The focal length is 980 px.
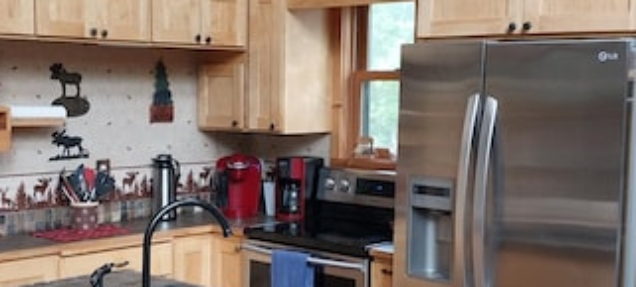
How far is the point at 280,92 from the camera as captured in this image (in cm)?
457

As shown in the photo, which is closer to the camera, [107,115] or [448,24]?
[448,24]

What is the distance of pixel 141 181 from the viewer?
15.6 ft

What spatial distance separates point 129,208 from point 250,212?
61cm

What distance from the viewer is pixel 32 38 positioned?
3.87 metres

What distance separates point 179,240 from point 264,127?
2.35 feet

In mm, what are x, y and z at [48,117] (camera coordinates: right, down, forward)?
(-1134, -109, 4058)

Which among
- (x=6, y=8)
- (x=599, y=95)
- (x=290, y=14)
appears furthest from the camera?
(x=290, y=14)

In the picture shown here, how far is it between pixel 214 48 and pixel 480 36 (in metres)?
1.51

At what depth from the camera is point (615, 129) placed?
3.12 m

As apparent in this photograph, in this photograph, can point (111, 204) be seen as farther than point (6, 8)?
Yes

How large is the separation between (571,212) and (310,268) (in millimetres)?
1238

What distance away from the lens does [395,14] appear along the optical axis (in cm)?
464

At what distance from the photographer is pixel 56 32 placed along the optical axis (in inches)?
155

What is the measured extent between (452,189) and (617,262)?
1.97 ft

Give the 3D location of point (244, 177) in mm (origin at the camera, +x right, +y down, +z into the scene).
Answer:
(-363, 167, 4820)

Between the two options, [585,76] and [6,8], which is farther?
[6,8]

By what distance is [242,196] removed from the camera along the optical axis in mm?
4835

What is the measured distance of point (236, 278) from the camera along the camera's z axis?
4.42m

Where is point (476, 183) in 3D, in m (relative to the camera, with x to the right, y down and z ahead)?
(0.53, 0.13, 3.33)

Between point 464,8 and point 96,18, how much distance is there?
5.04 ft

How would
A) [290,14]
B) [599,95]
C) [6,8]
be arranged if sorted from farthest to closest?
[290,14], [6,8], [599,95]

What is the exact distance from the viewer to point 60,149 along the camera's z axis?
441cm
